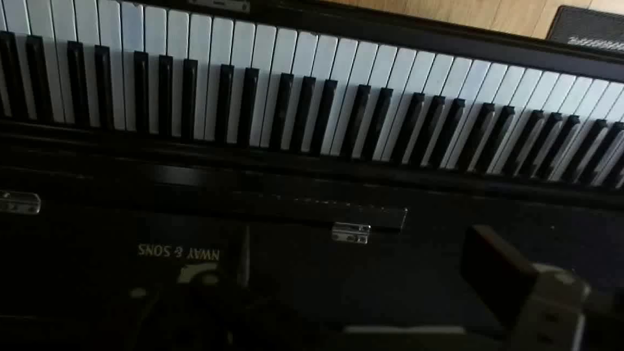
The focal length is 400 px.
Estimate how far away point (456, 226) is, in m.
0.50
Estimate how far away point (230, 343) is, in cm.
10.1
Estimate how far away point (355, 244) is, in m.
0.45
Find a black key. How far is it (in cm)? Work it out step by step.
Pixel: (287, 77)
Endpoints: (273, 150), (287, 73)
Apparent size = sqrt((287 - 273)**2 + (150 - 73)**2) = 78 px
Real size ~ 9.7 cm
Depth = focal length * real size / apparent size = 400 * 9.7 / 78 = 49.7 cm
